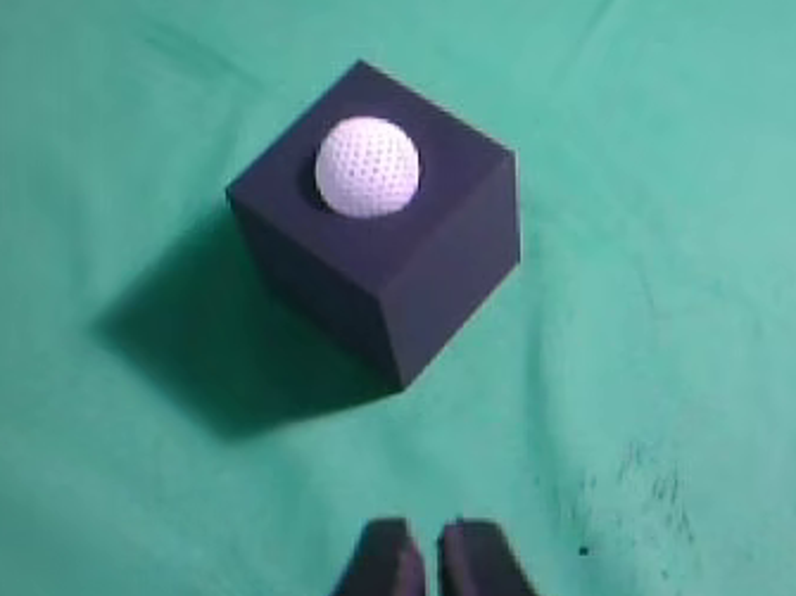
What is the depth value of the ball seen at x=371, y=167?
about 43.8 centimeters
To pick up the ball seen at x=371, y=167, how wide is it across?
about 4.0 centimeters
